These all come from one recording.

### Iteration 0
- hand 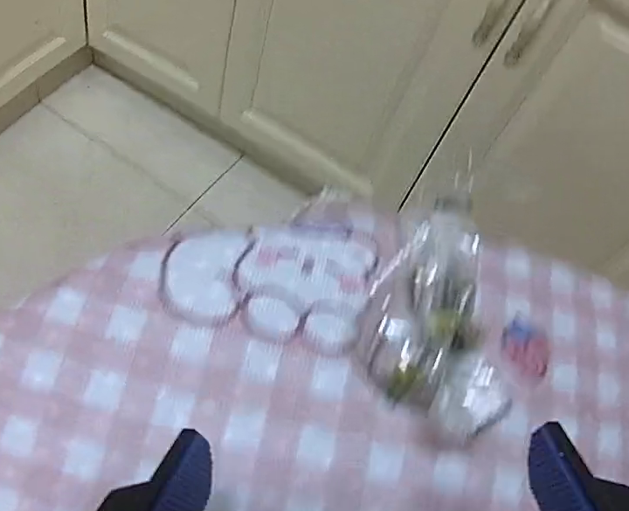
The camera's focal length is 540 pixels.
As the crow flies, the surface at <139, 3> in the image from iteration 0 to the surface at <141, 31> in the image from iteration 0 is 6.8cm.
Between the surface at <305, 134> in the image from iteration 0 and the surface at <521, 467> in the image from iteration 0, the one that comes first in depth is the surface at <521, 467> in the image from iteration 0.

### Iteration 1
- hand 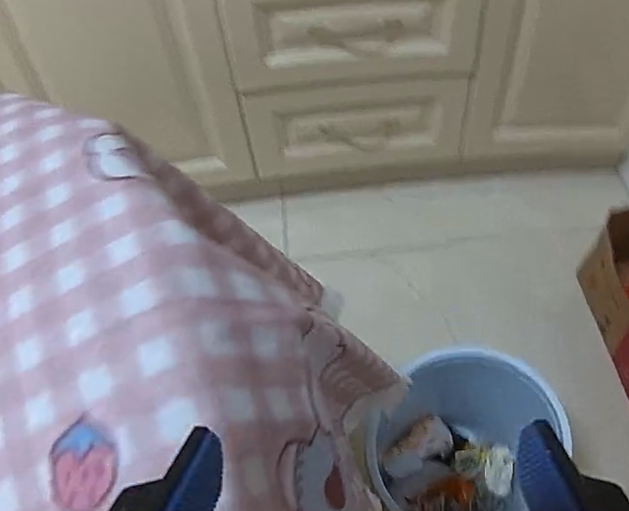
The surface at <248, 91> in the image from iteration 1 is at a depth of 87.9cm.
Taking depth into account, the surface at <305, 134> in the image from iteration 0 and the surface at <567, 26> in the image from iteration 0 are 51.2cm apart.

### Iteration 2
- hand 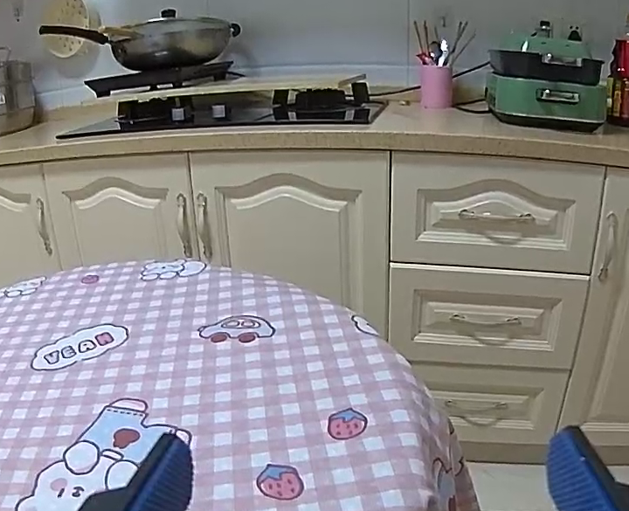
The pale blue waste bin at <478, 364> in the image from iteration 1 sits 64.5cm from the camera.

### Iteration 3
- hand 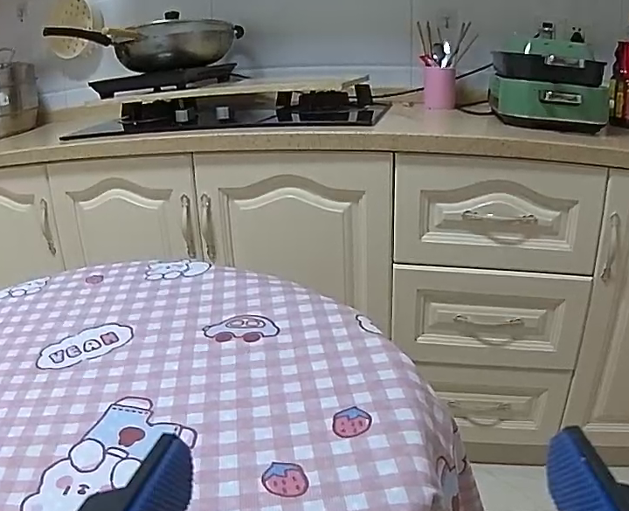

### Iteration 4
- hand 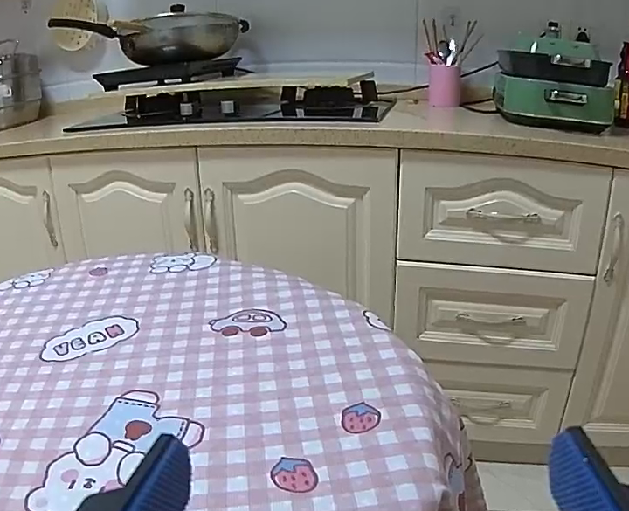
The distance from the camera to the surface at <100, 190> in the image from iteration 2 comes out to 113.7cm.
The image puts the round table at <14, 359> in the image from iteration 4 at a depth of 42.8cm.
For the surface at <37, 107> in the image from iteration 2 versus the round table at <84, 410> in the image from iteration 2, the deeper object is the surface at <37, 107> in the image from iteration 2.
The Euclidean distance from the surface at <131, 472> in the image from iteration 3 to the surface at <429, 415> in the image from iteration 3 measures 21.1cm.
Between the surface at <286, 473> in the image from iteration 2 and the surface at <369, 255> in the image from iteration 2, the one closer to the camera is the surface at <286, 473> in the image from iteration 2.
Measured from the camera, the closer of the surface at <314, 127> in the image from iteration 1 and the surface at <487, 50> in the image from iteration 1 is the surface at <487, 50> in the image from iteration 1.
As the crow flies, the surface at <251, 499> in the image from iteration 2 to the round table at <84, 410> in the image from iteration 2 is 16.2cm.
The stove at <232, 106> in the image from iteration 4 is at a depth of 111.4cm.
